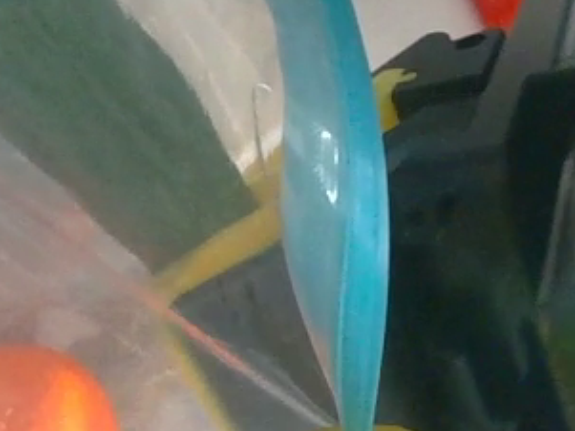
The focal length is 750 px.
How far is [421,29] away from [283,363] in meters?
0.258

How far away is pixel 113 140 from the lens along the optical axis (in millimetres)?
274

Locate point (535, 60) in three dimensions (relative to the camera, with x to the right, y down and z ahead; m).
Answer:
(0.035, -0.022, 0.103)

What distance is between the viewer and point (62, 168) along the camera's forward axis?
0.265 meters

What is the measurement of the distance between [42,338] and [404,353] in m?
0.190

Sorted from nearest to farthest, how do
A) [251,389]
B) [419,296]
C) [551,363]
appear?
[551,363]
[419,296]
[251,389]

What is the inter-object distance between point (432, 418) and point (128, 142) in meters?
0.201

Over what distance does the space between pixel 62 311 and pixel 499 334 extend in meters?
0.202

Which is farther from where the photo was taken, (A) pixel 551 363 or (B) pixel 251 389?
(B) pixel 251 389

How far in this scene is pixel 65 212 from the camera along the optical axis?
264mm

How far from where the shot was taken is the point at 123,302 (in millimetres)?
272

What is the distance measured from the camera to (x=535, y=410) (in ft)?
0.287

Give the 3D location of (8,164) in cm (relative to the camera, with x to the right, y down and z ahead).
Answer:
(-9.2, -1.7, 25.6)

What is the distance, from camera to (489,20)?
0.347m

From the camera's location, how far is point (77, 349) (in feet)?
0.863

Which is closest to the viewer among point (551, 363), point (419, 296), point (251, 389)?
point (551, 363)

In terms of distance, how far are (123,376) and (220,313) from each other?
0.560 feet

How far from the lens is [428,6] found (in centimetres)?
33.8

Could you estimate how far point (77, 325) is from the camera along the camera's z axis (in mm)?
263

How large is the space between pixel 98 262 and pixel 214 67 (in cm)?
8.7

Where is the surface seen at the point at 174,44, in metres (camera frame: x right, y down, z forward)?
(-0.042, -0.065, 0.286)

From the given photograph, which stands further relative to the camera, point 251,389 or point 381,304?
point 251,389
